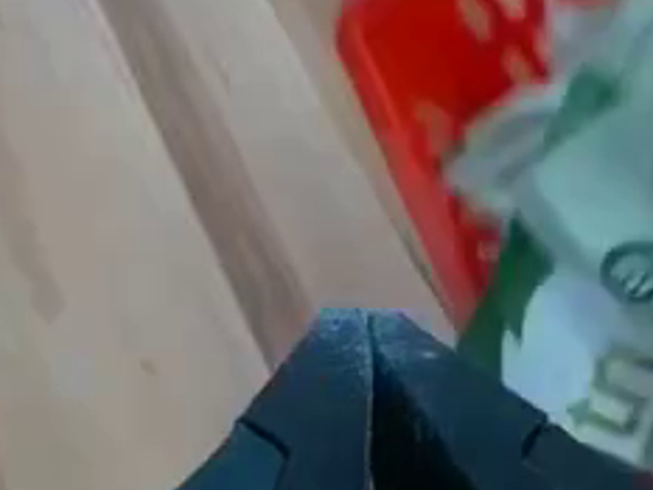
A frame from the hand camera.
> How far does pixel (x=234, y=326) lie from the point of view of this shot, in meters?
approx. 0.224 meters
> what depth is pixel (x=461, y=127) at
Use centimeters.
approx. 16.5 centimeters
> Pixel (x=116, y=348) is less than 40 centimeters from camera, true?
yes
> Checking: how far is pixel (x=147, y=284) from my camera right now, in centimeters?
approx. 23.7 centimeters
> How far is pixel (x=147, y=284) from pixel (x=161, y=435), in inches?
approx. 1.5 inches
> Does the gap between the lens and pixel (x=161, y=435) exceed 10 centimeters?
yes
